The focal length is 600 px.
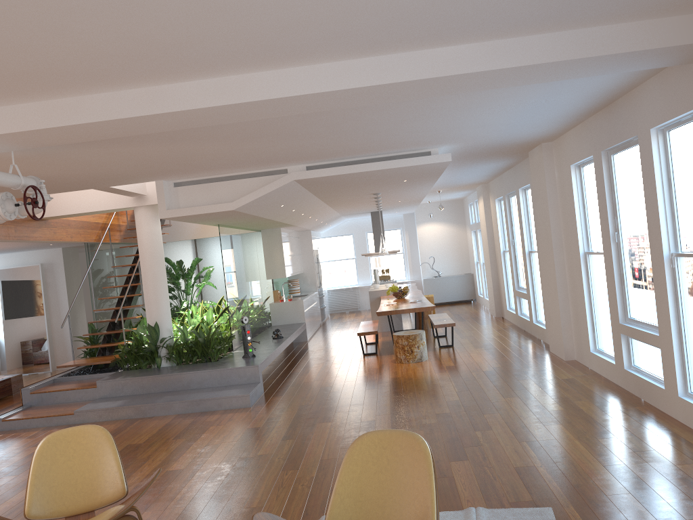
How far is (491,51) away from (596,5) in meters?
0.62

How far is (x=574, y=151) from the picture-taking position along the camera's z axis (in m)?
6.60

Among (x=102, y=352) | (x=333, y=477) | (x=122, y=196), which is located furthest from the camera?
(x=102, y=352)

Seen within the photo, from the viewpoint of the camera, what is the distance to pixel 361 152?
6589mm

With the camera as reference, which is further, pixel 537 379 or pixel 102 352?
pixel 102 352

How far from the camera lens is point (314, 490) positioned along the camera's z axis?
421cm

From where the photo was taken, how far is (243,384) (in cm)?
746

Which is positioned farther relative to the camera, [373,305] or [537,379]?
[373,305]

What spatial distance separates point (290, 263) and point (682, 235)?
28.5 feet

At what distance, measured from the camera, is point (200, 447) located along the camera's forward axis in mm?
5532

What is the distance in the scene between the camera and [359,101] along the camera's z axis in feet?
13.1

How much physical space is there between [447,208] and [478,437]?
1159cm

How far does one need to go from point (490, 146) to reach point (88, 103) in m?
4.80

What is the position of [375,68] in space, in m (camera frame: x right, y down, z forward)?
(0.18, -1.17, 3.66)

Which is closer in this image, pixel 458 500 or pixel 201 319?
pixel 458 500

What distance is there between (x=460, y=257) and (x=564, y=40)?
41.5 feet

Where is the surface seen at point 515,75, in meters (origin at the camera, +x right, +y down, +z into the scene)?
(1.07, -1.17, 3.80)

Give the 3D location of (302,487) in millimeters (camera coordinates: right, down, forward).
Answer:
(-316, 1625, 4281)

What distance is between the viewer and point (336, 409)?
6345 millimetres

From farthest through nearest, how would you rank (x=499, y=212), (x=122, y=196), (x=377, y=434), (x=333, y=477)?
(x=499, y=212) > (x=122, y=196) > (x=333, y=477) > (x=377, y=434)

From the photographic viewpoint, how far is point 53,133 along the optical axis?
13.0 feet

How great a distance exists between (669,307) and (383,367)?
4.22 m

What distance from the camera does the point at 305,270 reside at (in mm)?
14262
